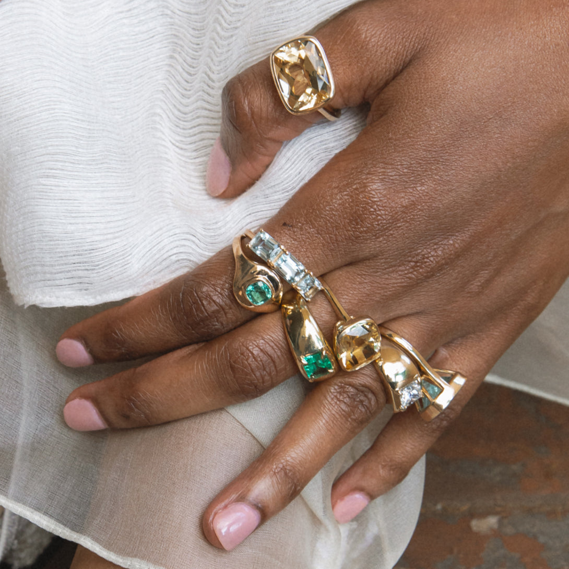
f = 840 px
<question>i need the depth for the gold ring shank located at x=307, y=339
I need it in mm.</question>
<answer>200</answer>
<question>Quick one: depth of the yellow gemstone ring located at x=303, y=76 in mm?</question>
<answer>193</answer>
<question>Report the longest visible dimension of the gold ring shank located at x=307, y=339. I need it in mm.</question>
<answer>23</answer>
